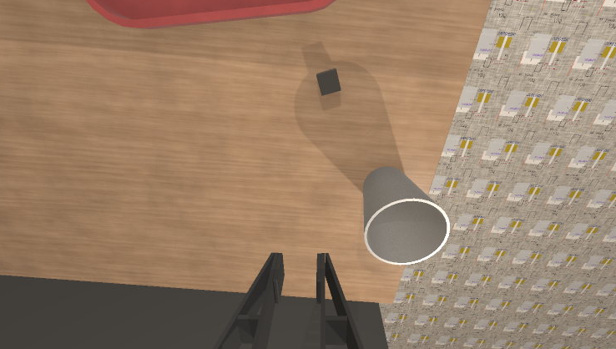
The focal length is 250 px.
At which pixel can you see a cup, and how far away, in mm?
(401, 221), 331 mm

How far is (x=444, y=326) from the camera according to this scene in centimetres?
156.1

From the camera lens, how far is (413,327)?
158.5 cm

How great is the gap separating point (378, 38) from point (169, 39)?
24.1 cm

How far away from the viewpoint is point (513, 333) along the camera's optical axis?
1560 mm

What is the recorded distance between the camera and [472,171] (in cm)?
106.3

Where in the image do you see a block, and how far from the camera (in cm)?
(328,82), 27.5 cm

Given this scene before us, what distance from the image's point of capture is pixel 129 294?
1.952ft

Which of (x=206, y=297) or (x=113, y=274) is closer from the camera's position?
(x=113, y=274)

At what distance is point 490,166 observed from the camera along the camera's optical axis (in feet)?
3.435

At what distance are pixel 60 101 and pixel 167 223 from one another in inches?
8.39

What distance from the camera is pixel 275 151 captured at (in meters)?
0.344

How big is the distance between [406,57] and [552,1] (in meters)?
0.964

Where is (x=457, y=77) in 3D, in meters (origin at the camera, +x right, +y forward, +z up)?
(0.181, 0.284, 0.118)

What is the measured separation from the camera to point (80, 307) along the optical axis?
0.563m

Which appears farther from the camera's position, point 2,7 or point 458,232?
point 458,232

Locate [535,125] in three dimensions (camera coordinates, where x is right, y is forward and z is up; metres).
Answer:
(0.933, 0.954, 0.202)

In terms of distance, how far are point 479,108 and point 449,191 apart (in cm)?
38.7
